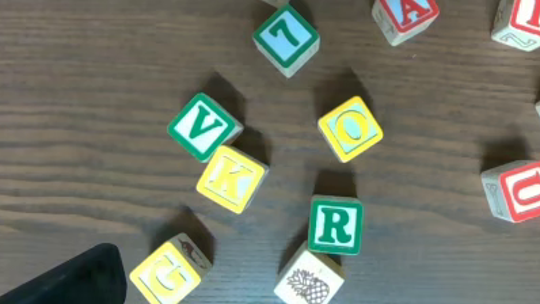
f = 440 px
Prompt: in the image, relative to the red-framed cube at x=406, y=11, is the pineapple-picture cube at x=310, y=282 left or right?
Response: Left

Prompt: Hey, the place where the yellow cube at x=349, y=126 is: how would the pineapple-picture cube at x=310, y=282 have to move to get there, in the camera's left/right, up/down and forward/back? In cm, please.
Response: Right 2 centimeters, then up 9 centimeters, then forward 1 centimeter

Prompt: For reaching the red-framed cube at x=406, y=11, does the pineapple-picture cube at x=310, y=282 go up or down in the picture?
Response: Up

